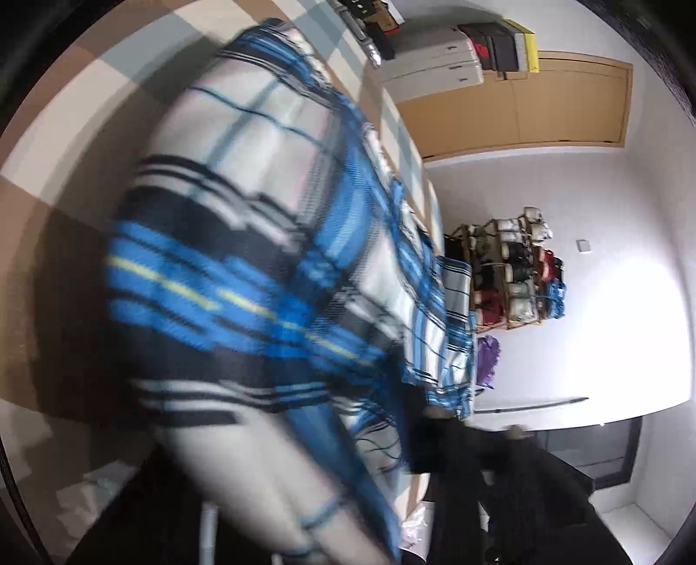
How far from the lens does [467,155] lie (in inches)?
70.11

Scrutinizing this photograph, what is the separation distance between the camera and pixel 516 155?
5.159ft

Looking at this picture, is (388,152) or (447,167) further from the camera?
(447,167)

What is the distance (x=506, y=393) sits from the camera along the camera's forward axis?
4.412 feet

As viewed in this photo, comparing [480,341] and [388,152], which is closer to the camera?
[388,152]

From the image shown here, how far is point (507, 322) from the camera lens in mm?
1257

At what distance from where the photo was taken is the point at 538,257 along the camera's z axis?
3.853 feet

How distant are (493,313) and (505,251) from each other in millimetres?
341

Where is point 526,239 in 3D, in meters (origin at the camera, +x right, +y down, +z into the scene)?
(0.989, -0.334, 1.242)

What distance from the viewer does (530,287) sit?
120.2cm

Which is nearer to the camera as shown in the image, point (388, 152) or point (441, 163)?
point (388, 152)

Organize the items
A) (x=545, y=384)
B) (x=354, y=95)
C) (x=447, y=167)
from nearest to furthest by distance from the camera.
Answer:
(x=354, y=95) < (x=545, y=384) < (x=447, y=167)

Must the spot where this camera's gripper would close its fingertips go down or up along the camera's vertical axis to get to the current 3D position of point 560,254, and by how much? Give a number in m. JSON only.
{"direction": "up", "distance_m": 0.317}

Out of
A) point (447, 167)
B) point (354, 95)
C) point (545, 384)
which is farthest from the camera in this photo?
point (447, 167)

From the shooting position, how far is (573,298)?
122.4 centimetres

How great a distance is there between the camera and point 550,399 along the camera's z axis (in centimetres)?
118.5

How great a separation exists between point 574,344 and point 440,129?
1.74m

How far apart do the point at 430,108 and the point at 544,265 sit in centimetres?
128.9

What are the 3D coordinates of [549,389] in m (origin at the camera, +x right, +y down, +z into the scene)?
(1.189, 0.536, 1.205)

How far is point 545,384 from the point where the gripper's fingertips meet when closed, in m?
1.67

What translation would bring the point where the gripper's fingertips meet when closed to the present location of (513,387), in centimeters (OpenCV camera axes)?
(98.5, 49.4, 119.6)

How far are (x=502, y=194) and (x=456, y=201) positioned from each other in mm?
360

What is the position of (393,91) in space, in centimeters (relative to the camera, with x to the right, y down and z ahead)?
(22.5, -103.8, 104.1)

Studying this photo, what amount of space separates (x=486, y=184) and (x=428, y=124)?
0.62 metres

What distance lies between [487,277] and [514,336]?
16.02 inches

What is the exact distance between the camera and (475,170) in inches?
68.78
